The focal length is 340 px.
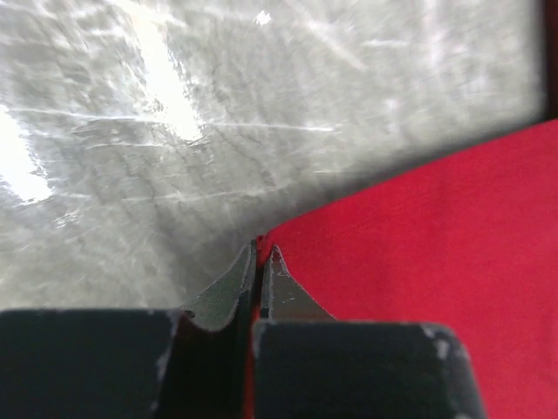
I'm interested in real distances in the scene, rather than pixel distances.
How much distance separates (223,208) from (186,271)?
0.128 feet

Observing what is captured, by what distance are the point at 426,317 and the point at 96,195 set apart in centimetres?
21.7

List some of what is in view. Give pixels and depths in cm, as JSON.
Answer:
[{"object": "red hem", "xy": [410, 244], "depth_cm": 21.6}]

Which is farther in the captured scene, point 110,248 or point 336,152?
point 336,152

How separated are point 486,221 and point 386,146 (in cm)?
8.5

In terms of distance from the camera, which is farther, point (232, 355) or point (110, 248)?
point (110, 248)

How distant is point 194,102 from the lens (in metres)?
0.164

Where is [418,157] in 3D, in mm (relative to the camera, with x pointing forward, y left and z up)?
(229, -95, 36)

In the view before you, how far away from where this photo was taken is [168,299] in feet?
0.596

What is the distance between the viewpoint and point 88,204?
0.512 feet

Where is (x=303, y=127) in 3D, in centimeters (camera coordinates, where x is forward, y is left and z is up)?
(19.0, -1.5, 4.7)

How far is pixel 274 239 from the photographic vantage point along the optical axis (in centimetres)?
19.4

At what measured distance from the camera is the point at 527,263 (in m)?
0.245

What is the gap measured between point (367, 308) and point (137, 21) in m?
0.200

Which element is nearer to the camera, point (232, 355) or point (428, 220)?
point (232, 355)

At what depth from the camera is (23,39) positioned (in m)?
0.134

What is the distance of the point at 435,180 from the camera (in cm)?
21.3

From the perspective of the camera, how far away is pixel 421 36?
0.681 feet
